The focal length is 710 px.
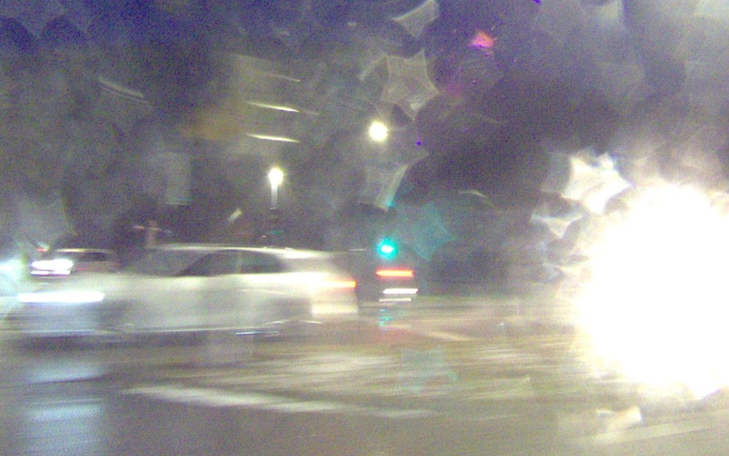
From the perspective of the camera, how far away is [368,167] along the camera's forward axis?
41.8 meters

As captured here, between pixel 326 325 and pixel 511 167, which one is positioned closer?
pixel 326 325

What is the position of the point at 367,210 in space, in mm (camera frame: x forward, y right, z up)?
(41888, 90, 1008)

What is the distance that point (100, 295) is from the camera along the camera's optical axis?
31.3 ft

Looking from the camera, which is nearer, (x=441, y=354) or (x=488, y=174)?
(x=441, y=354)

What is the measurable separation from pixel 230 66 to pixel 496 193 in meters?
16.4

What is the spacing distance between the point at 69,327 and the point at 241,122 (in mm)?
4081

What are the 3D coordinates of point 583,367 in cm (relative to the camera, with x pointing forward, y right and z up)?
(818, 248, -153)

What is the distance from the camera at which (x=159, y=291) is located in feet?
32.3

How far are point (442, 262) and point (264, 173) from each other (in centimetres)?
6918

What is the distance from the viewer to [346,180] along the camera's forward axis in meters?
41.8

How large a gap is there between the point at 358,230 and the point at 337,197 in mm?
2205

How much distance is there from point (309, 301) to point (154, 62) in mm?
4471

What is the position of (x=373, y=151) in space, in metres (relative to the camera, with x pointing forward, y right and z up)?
(41.79, 0.48, 4.34)

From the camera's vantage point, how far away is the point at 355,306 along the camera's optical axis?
1155 centimetres

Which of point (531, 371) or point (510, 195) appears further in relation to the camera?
point (510, 195)

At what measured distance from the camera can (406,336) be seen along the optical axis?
999 cm

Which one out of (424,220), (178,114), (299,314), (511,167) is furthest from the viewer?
(424,220)

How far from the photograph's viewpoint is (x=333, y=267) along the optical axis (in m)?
11.4

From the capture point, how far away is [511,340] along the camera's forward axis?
32.7 ft

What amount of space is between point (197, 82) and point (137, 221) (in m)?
2.65

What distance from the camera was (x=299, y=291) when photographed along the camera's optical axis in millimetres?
10940

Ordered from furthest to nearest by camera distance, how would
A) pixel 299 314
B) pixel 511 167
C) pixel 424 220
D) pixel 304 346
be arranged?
pixel 424 220 > pixel 511 167 > pixel 299 314 > pixel 304 346
